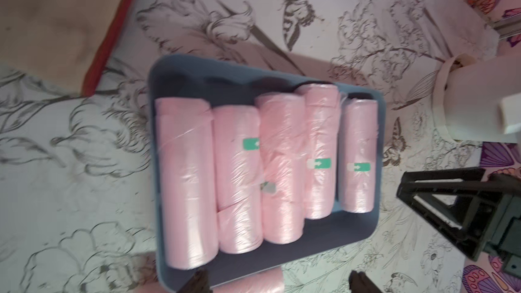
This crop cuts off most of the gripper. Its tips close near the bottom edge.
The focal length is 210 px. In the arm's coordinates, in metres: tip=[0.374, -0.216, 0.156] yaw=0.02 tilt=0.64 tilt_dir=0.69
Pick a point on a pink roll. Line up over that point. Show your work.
Pink roll: pixel (184, 115)
Going straight down, the gripper lands at: (226, 219)
Error right in the picture: about -0.029 m
Error up in the picture: about 0.082 m
Picture right, in the arm's axes = (cos(yaw), sin(yaw)) = (cos(0.02), sin(0.02)) = (1.000, 0.020)
Picture up, in the arm's axes = (-sin(yaw), cos(yaw)) = (-0.020, 1.000)
Move = error right * picture right + error up * picture up = -0.029 * (1.000, 0.020) + 0.082 * (-0.020, 1.000) = (-0.031, 0.081) m
Goal = tip + move = (0.374, -0.216) + (-0.031, 0.081) = (0.343, -0.135) m
Length of the move = sqrt((-0.031)^2 + 0.081^2) = 0.087 m
Lined up already (within 0.02 m)? 0.087 >= 0.02, so no
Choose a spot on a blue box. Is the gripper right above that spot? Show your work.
Blue box: pixel (182, 75)
Going straight down, the gripper lands at: (226, 219)
Error right in the picture: about -0.027 m
Error up in the picture: about 0.118 m
Picture right, in the arm's axes = (cos(yaw), sin(yaw)) = (cos(0.02), sin(0.02)) = (1.000, 0.020)
Picture up, in the arm's axes = (-sin(yaw), cos(yaw)) = (-0.020, 1.000)
Move = error right * picture right + error up * picture up = -0.027 * (1.000, 0.020) + 0.118 * (-0.020, 1.000) = (-0.029, 0.117) m
Goal = tip + move = (0.374, -0.216) + (-0.029, 0.117) = (0.345, -0.099) m
Length of the move = sqrt((-0.029)^2 + 0.117^2) = 0.121 m
Lined up (within 0.02 m)? 0.121 >= 0.02, so no
